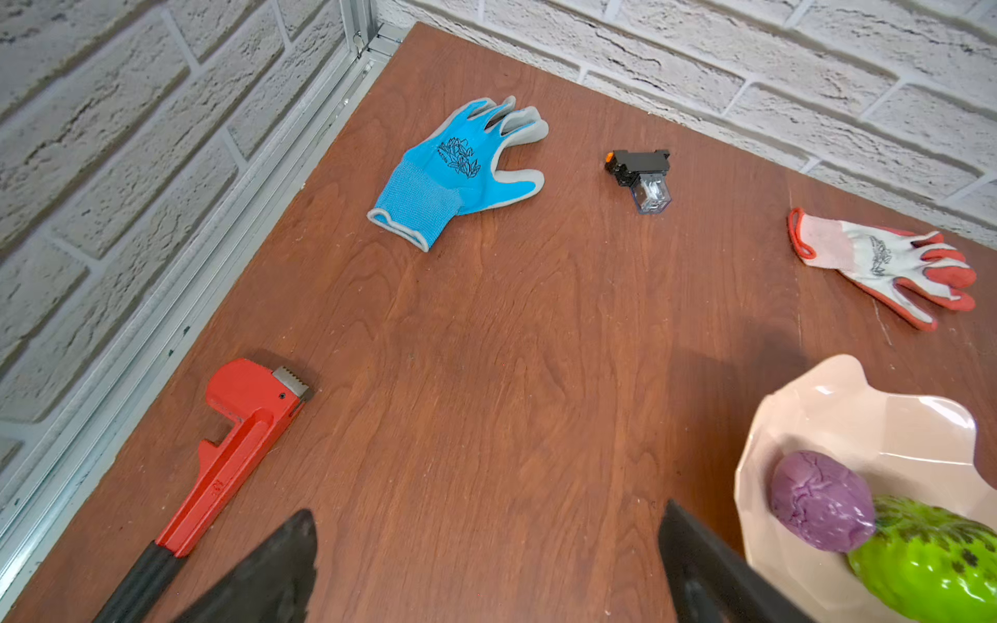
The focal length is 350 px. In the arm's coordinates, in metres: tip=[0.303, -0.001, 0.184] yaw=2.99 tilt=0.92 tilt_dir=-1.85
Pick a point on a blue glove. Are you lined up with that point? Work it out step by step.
Blue glove: at (444, 183)
Where the gripper would land if it went straight down: (450, 502)
Gap right in the image ≈ -0.020 m
Gap up in the image ≈ 0.266 m
Image right, in the arm's axes = (cos(yaw), sin(yaw)) = (cos(2.99), sin(2.99)) = (-0.989, 0.151)
Image up, in the arm's axes = (-sin(yaw), cos(yaw)) = (-0.151, -0.989)
Move = gap right × image right + gap up × image up = -0.020 × (-0.989, 0.151) + 0.266 × (-0.151, -0.989) = (-0.020, -0.266) m
New position = tip + move = (0.303, -0.001) + (-0.020, -0.266) = (0.283, -0.267) m
Length of the move = √((-0.020)² + (-0.266)²) = 0.267 m
Lined up (within 0.02 m)? 0.267 ≥ 0.02, so no
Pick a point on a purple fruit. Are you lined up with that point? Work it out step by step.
Purple fruit: at (818, 494)
Where the gripper would land if it went straight down: (450, 502)
Gap right in the image ≈ 0.252 m
Gap up in the image ≈ 0.005 m
Image right, in the arm's axes = (cos(yaw), sin(yaw)) = (cos(2.99), sin(2.99)) = (-0.989, 0.151)
Image up, in the arm's axes = (-sin(yaw), cos(yaw)) = (-0.151, -0.989)
Move = gap right × image right + gap up × image up = 0.252 × (-0.989, 0.151) + 0.005 × (-0.151, -0.989) = (-0.250, 0.033) m
New position = tip + move = (0.303, -0.001) + (-0.250, 0.033) = (0.053, 0.032) m
Length of the move = √((-0.250)² + 0.033²) = 0.252 m
Lined up (within 0.02 m)? 0.252 ≥ 0.02, so no
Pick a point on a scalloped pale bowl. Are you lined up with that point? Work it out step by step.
Scalloped pale bowl: at (905, 439)
Where the gripper would land if it went straight down: (450, 502)
Gap right in the image ≈ 0.377 m
Gap up in the image ≈ 0.043 m
Image right, in the arm's axes = (cos(yaw), sin(yaw)) = (cos(2.99), sin(2.99)) = (-0.989, 0.151)
Image up, in the arm's axes = (-sin(yaw), cos(yaw)) = (-0.151, -0.989)
Move = gap right × image right + gap up × image up = 0.377 × (-0.989, 0.151) + 0.043 × (-0.151, -0.989) = (-0.379, 0.014) m
New position = tip + move = (0.303, -0.001) + (-0.379, 0.014) = (-0.076, 0.013) m
Length of the move = √((-0.379)² + 0.014²) = 0.379 m
Lined up (within 0.02 m)? 0.379 ≥ 0.02, so no
